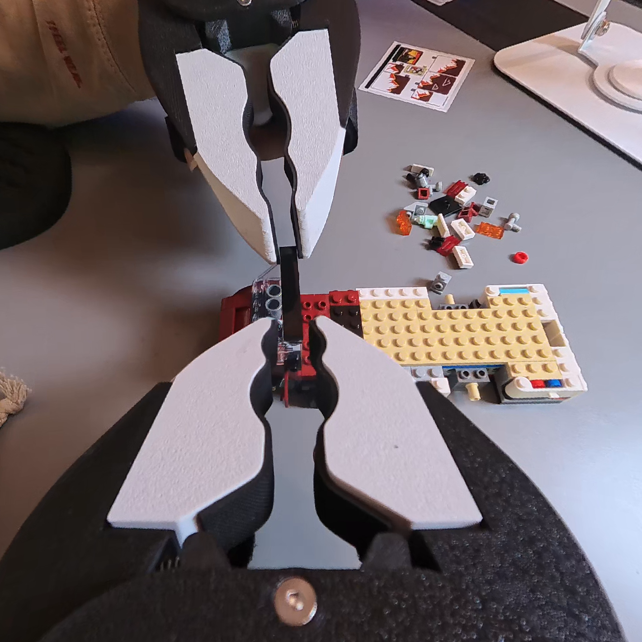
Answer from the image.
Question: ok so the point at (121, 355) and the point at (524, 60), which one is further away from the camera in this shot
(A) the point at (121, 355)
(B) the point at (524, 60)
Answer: B

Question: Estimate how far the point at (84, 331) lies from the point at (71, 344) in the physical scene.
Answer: 0.4 in.

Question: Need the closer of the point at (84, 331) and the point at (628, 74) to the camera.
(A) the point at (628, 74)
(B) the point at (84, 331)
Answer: B

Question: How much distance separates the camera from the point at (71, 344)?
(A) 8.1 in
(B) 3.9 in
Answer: A

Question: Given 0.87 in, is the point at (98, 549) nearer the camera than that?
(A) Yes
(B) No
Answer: B

